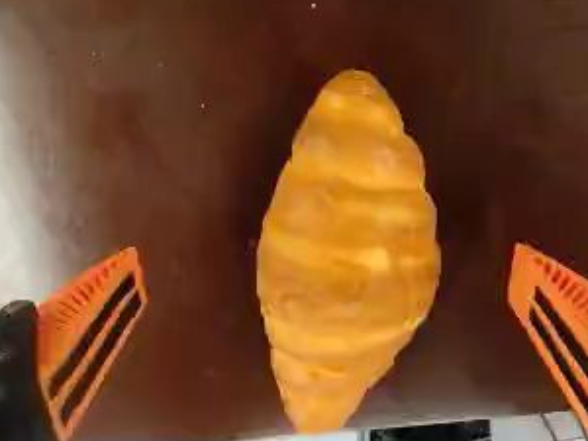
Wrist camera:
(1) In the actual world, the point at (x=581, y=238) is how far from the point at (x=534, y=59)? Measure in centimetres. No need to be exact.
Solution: 8 cm
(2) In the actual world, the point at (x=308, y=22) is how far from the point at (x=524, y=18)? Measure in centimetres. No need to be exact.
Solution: 8 cm
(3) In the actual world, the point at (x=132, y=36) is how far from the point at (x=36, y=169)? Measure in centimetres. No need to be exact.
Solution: 8 cm
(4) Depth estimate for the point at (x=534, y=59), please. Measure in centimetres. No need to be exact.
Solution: 17 cm
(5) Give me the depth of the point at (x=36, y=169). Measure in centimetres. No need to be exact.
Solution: 21 cm
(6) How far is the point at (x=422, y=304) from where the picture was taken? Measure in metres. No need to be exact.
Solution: 0.17 m
